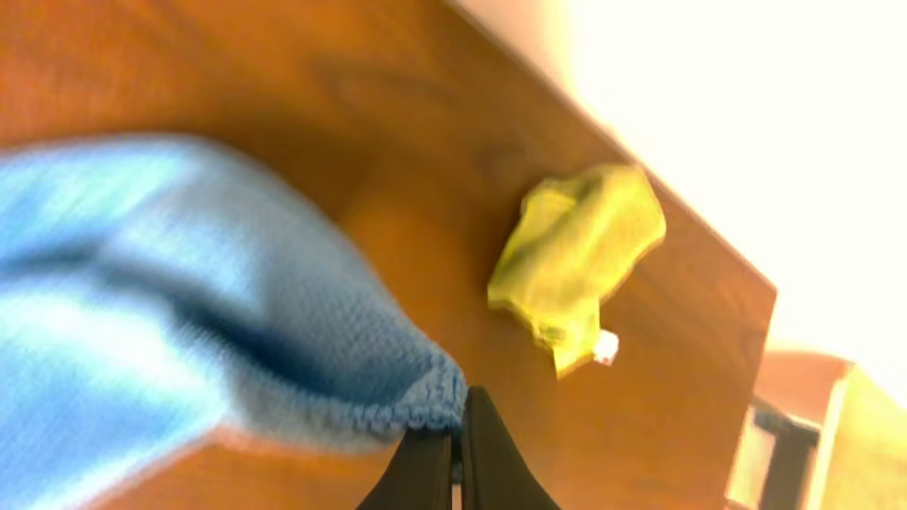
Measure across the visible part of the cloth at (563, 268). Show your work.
Actual size ≈ 15.2 cm
Opposite edges: (529, 324), (626, 166)
Size in the image = √((626 - 529)² + (324 - 166)²) = 185 px
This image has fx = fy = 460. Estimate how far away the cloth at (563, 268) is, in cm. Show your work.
Depth = focal length × actual size / size in the image = 460 × 15.2 / 185 = 37.8 cm
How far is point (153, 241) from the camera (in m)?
0.224
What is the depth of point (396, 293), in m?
0.329
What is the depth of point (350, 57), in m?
0.299
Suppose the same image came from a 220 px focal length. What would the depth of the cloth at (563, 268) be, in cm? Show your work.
Depth = focal length × actual size / size in the image = 220 × 15.2 / 185 = 18.1 cm
